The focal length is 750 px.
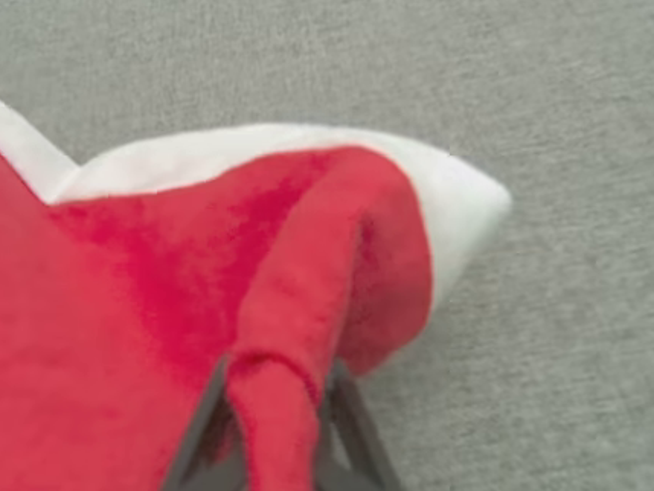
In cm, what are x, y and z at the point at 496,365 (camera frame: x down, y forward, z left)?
(2.1, 13.3, -2.9)

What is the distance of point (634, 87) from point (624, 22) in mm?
27

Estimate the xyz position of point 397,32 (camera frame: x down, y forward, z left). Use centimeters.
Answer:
(-5.6, 20.6, -1.8)

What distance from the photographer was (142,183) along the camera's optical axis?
12.4 cm

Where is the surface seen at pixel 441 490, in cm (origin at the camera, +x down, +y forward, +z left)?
(3.9, 11.9, -1.8)

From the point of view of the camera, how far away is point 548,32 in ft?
0.645

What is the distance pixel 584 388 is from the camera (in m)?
0.128

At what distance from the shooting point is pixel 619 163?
0.534 feet

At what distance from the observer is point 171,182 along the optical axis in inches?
4.79

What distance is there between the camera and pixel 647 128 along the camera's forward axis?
0.554 ft

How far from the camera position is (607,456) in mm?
120

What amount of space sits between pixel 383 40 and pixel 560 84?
0.155ft

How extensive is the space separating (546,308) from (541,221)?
0.070 ft

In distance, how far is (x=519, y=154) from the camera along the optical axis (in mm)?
167

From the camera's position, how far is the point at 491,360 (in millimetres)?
134
